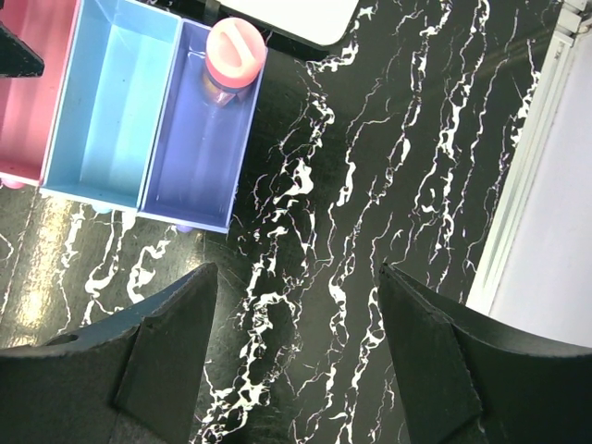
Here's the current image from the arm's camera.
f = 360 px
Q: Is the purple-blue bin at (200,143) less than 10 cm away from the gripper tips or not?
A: Nope.
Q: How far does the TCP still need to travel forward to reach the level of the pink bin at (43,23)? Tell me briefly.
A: 27.7 cm.
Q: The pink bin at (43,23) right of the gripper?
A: Nope.
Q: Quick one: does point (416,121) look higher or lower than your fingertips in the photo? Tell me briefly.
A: In the photo, point (416,121) appears higher than the fingertips.
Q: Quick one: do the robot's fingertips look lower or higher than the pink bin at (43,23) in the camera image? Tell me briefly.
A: In the camera image, the robot's fingertips appear lower than the pink bin at (43,23).
